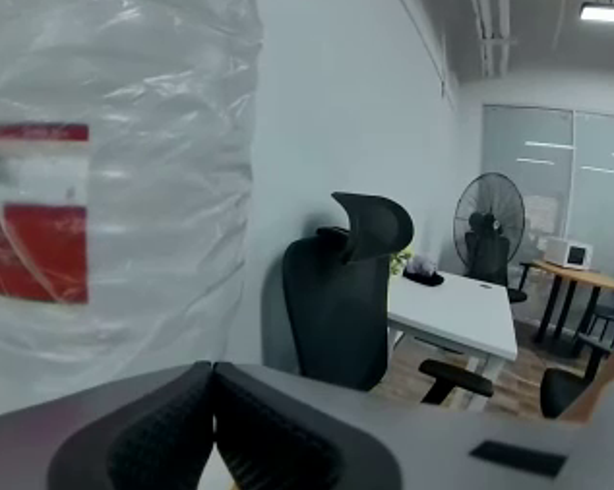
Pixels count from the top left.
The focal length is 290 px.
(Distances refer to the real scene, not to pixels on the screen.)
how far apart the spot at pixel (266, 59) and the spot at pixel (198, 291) A straight line from the spot at pixel (266, 59) to the spot at pixel (198, 291) would be 53.1 centimeters long.
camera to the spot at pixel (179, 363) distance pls In this image, the depth of the spot at pixel (179, 363) is roughly 17.0 centimeters.
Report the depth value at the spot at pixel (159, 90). Relative to the camera, the spot at pixel (159, 90) sits at a depth of 11.3 centimeters.
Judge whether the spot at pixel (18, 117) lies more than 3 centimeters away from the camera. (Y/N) Y
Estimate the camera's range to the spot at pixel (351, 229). The camera sees the spot at pixel (351, 229) at a depth of 63.9 centimeters.
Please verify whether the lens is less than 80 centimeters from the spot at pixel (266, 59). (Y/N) Y
